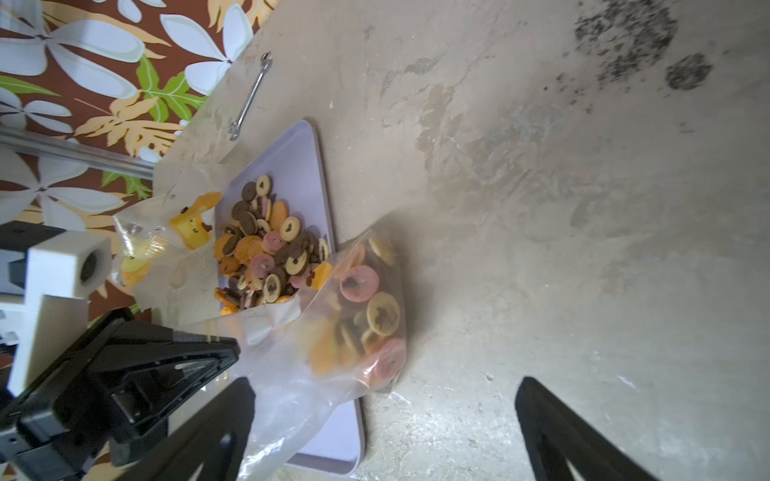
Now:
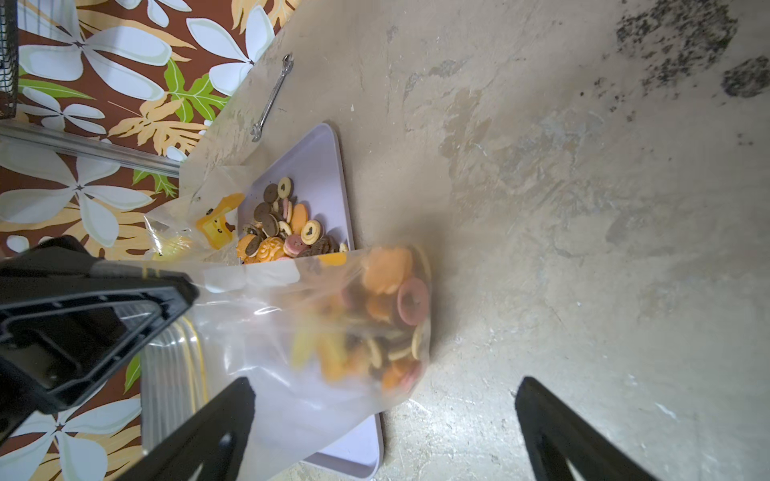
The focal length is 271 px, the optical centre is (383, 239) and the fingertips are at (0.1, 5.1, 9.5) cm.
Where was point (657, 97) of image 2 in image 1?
[611, 91]
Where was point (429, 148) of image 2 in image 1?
[406, 143]
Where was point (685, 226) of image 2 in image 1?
[638, 209]
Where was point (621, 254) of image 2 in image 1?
[584, 237]
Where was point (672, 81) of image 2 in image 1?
[623, 76]
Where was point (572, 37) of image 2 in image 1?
[536, 36]
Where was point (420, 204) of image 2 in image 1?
[398, 197]
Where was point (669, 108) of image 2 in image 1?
[622, 100]
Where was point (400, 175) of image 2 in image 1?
[378, 170]
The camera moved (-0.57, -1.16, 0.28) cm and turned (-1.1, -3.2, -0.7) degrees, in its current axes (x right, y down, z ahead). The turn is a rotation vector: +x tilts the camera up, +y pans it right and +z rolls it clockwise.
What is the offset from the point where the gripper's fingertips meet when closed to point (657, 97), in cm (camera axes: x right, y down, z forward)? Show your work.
In image 1: (611, 91)
Lens distortion: small, but non-square pixels can throw off triangulation
Depth by eye ≈ 16.3 cm
Right of the camera ≈ 16.6 cm
Down from the camera ≈ -8.0 cm
From the fingertips = (right, down, depth) - fingertips = (16.6, -8.0, 16.3) - (0.1, 5.1, 9.5) = (16.5, -13.1, 6.8) cm
Is that point where the fingertips would close? no
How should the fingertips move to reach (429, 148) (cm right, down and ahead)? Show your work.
In image 1: (406, 143)
Lens distortion: small
Corrected for the turn = (406, 143) rotated by (1.1, 3.2, 0.7) degrees = (423, 137)
Shift in y = 137 - 148 = -11 px
Pixels from centre = 137 - 239 = -102 px
Depth = (focal length · move down - pixels from centre · move ahead) / shift = (271 · (-1.16) - (-102) · 0.28) / (-11) = (-314.36 - (-28.56)) / (-11) = -285.8 / (-11) = 26.0 cm
Right of the camera ≈ 4.4 cm
Down from the camera ≈ -8.1 cm
From the fingertips = (right, down, depth) - fingertips = (4.4, -8.1, 26.0) - (0.1, 5.1, 9.5) = (4.3, -13.2, 16.5) cm
Is that point where the fingertips would close? no
